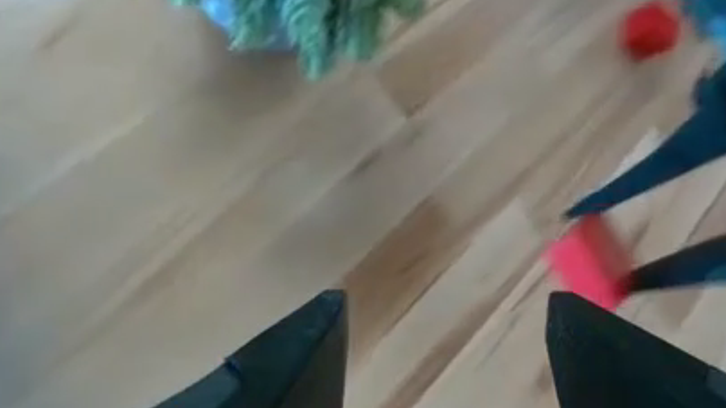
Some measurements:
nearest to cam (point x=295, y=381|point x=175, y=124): point x=295, y=381
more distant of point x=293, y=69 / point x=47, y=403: point x=293, y=69
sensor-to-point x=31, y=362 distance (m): 0.279
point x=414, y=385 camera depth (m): 0.351
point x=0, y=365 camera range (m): 0.275
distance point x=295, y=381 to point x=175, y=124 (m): 0.270
